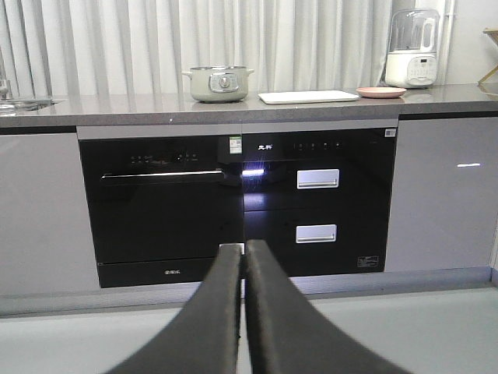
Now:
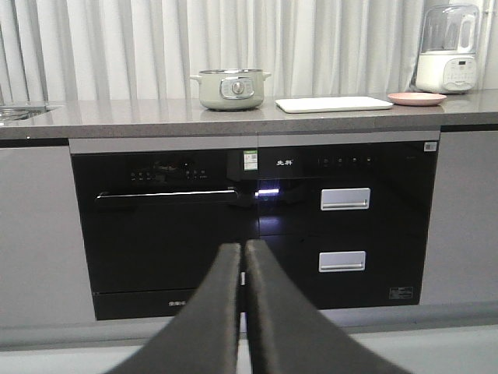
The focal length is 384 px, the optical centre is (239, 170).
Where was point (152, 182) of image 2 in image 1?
[149, 164]
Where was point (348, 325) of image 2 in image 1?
[323, 291]
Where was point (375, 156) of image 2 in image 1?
[343, 141]
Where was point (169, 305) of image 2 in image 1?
[165, 274]
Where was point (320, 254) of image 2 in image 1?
[297, 227]
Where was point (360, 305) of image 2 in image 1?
[333, 272]
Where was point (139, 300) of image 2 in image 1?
[139, 269]
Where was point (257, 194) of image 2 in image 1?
[241, 174]
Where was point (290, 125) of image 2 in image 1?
[269, 114]
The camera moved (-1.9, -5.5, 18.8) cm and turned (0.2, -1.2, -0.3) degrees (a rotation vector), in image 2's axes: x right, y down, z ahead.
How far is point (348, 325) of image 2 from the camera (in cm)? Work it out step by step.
In image 1: (323, 291)
Lens distortion: small
Corrected for the turn = (323, 291) rotated by (-0.2, 1.2, 0.3) degrees = (331, 294)
Shift in y = 294 - 325 = -31 px
Pixels from centre = 294 - 170 = 124 px
Depth = (focal length · move down - pixels from centre · move ahead) / shift = (384 · (-5.5) - 124 · 18.8) / (-31) = (-2112 - 2331.2) / (-31) = -4443.2 / (-31) = 143.3 cm
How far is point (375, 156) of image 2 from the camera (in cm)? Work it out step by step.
In image 1: (343, 141)
Lens distortion: small
Corrected for the turn = (343, 141) rotated by (-0.2, 1.2, 0.3) degrees = (352, 143)
Shift in x = 352 - 375 = -23 px
Pixels from centre = 352 - 239 = 113 px
Depth = (focal length · move right - pixels from centre · move ahead) / shift = (384 · (-1.9) - 113 · 18.8) / (-23) = (-729.6 - 2124.4) / (-23) = -2854 / (-23) = 124.1 cm
